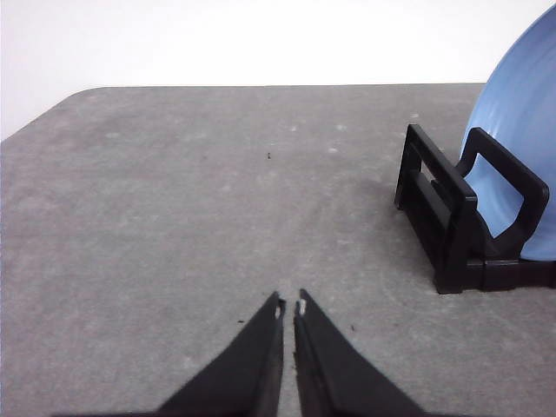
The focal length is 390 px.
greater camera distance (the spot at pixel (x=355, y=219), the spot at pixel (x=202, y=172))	the spot at pixel (x=202, y=172)
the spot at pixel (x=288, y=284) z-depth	29 centimetres
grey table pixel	(x=173, y=217)
